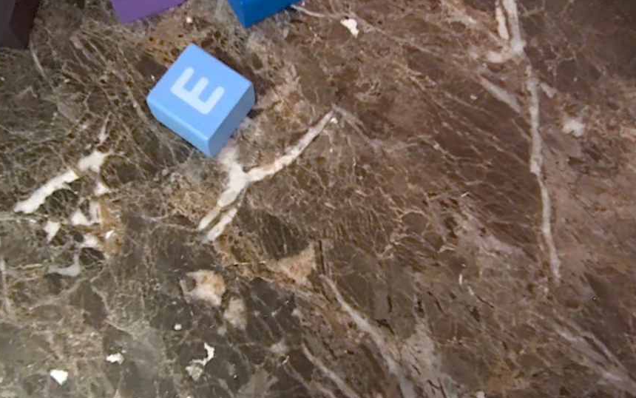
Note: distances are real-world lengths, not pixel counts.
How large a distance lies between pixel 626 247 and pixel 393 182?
93 millimetres

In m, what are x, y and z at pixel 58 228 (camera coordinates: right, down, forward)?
(-0.101, 0.011, 0.187)

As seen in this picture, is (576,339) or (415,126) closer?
(576,339)

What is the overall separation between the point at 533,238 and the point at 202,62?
0.144 m

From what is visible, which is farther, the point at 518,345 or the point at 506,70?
the point at 506,70

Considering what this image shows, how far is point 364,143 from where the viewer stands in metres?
0.207

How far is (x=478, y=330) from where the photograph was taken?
18.5cm

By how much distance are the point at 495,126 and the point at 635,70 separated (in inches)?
2.67

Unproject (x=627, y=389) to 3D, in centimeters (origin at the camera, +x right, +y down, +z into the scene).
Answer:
(11.2, 6.5, 18.2)

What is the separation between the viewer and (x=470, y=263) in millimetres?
193

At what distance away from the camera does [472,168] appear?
0.677ft

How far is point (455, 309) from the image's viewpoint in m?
0.187

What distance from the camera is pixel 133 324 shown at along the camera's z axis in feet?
0.583

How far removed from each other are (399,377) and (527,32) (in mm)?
150

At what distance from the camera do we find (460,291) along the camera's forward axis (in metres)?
0.190

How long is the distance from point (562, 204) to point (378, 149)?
0.248 ft

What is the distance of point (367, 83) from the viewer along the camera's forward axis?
216 mm

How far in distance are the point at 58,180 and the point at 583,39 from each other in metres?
0.229

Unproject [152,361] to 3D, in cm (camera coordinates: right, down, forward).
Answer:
(-6.0, 5.5, 17.4)

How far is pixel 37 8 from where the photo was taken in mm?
218
